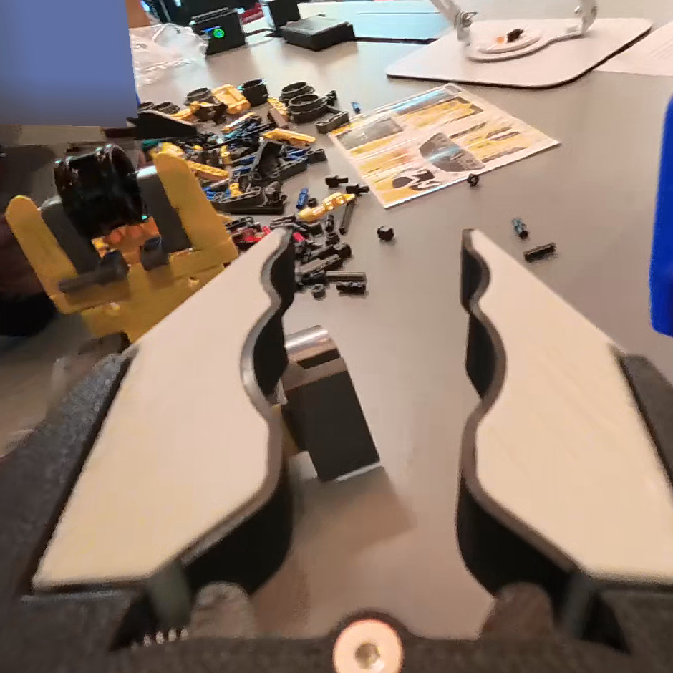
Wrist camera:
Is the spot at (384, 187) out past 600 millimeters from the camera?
no

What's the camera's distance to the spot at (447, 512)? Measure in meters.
approximately 0.197 meters

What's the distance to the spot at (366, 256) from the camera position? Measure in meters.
approximately 0.332 meters

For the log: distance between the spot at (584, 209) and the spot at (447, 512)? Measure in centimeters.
approximately 19.5 centimeters

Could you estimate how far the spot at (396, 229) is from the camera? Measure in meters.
approximately 0.345 meters

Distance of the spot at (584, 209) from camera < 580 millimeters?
yes

